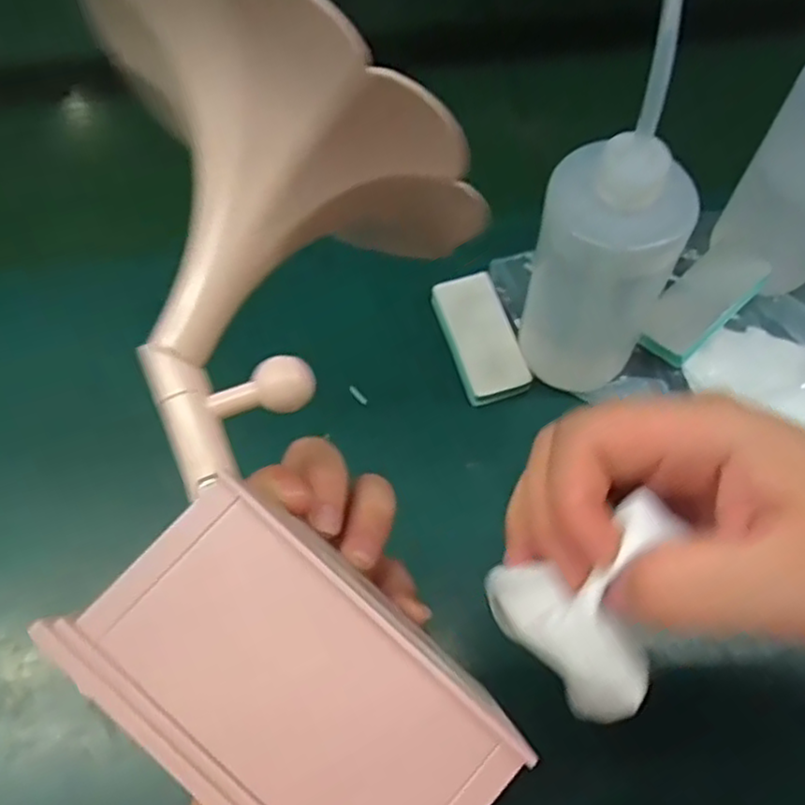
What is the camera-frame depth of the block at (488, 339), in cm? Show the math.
Edges: (459, 278), (504, 398)
Actual size across the view ~ 8.5 cm
Size in pixels = sqrt((504 - 459)**2 + (398 - 278)**2) = 128 px
Focal length ~ 710 px
Depth = focal length * actual size / size in pixels = 710 * 8.5 / 128 = 47.1 cm
